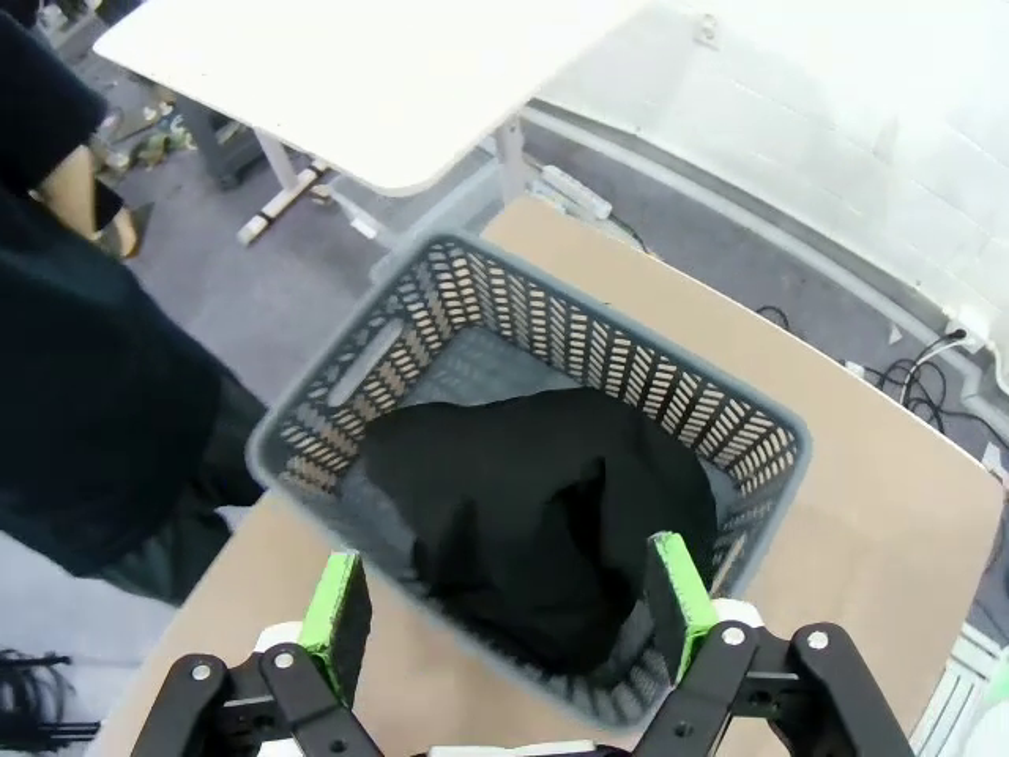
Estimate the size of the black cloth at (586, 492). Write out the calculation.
Physical size ≈ 17.7 cm
Endpoints: (418, 577), (682, 445)
Size in the image = sqrt((682 - 418)^2 + (577 - 445)^2) = 295 px
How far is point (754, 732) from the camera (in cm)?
35.2
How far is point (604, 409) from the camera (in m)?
0.31
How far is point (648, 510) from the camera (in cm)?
28.7
